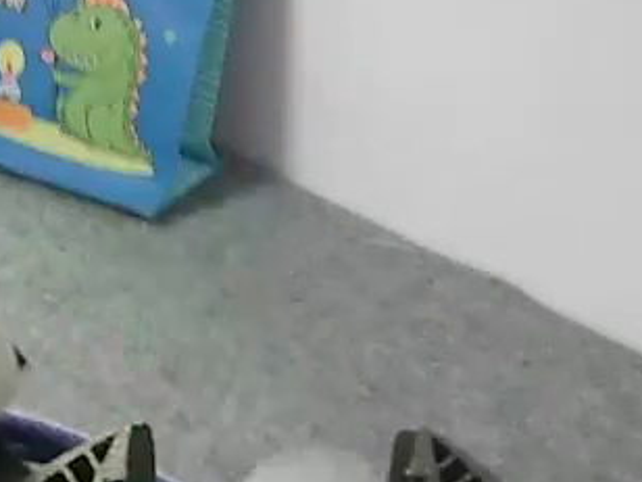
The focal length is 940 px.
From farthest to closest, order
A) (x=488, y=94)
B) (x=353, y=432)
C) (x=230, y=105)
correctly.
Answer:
(x=230, y=105)
(x=488, y=94)
(x=353, y=432)

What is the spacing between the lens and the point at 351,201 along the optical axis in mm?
596

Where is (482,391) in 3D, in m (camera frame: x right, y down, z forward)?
(0.076, 0.071, 0.448)

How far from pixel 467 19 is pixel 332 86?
104 millimetres

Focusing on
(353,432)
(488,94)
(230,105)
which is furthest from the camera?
(230,105)

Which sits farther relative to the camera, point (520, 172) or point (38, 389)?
point (520, 172)

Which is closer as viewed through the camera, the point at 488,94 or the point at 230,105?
the point at 488,94

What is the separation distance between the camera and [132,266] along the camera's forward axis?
1.672 feet

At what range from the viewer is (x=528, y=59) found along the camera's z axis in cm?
49.0

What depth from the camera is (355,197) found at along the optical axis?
0.59 meters

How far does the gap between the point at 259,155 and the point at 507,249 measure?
7.49 inches

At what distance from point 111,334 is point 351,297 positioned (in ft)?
0.42

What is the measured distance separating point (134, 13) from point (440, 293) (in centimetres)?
23.6

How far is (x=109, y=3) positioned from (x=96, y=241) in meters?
0.14

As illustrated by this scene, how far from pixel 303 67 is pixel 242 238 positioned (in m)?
0.12

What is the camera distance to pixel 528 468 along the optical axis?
1.340 ft

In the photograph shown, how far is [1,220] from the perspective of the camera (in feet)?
1.76

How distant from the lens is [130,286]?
49.4 centimetres

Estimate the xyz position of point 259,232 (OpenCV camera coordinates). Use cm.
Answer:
(-3.6, -0.5, 55.2)

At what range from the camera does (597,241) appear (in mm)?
494

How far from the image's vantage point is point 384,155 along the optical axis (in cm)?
56.9

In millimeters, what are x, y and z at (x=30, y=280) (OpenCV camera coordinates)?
(-154, 21, 489)
